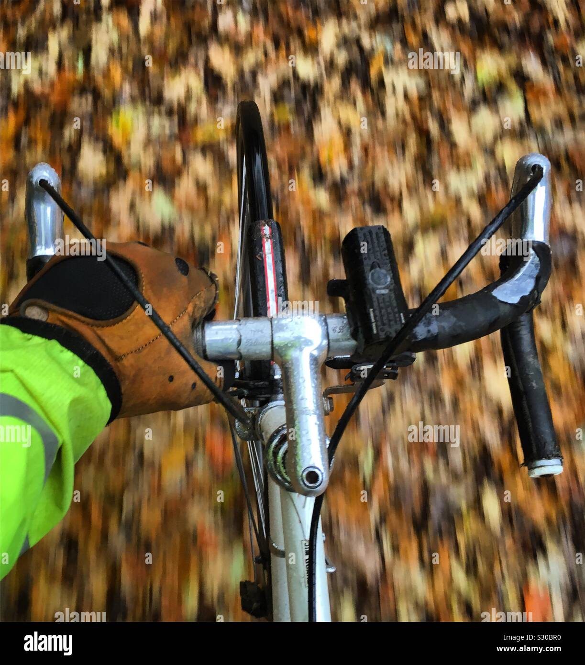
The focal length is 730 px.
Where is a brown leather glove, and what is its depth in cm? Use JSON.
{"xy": [124, 325], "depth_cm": 59.7}
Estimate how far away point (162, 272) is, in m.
0.61
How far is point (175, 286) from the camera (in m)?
0.61
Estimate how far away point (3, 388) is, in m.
0.52
